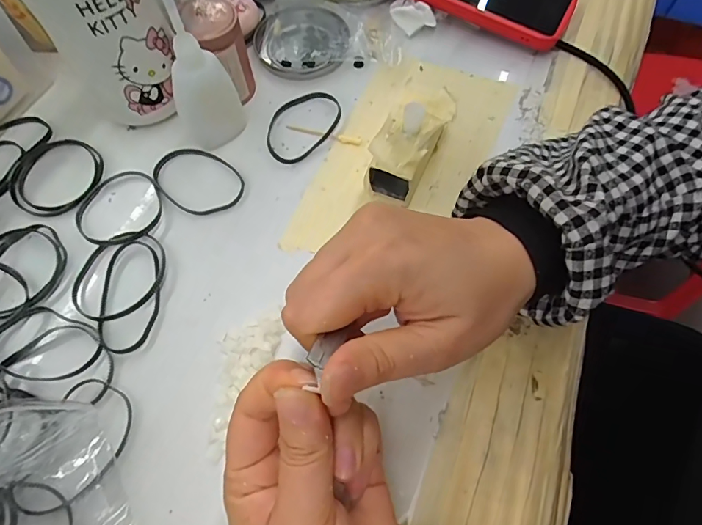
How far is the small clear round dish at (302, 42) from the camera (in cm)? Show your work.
Endpoints: (253, 42), (350, 42)
Physical size ≈ 8.2 cm
Size in the image = 350 − 253 = 97 px
Focal length ≈ 450 px
Depth = focal length × physical size ÷ size in the image = 450 × 8.2 ÷ 97 = 38.0 cm
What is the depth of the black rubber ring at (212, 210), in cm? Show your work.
Endpoints: (154, 182), (244, 182)
Physical size ≈ 6.5 cm
Size in the image = 244 − 154 = 90 px
Depth = focal length × physical size ÷ size in the image = 450 × 6.5 ÷ 90 = 32.5 cm
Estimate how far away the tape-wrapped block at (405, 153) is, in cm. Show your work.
Endpoints: (442, 88), (385, 199)
Physical size ≈ 8.7 cm
Size in the image = √((442 − 385)² + (199 − 88)²) = 125 px
Depth = focal length × physical size ÷ size in the image = 450 × 8.7 ÷ 125 = 31.3 cm
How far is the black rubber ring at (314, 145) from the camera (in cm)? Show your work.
Endpoints: (269, 153), (333, 96)
Physical size ≈ 6.6 cm
Size in the image = √((333 − 269)² + (153 − 96)²) = 86 px
Depth = focal length × physical size ÷ size in the image = 450 × 6.6 ÷ 86 = 34.5 cm
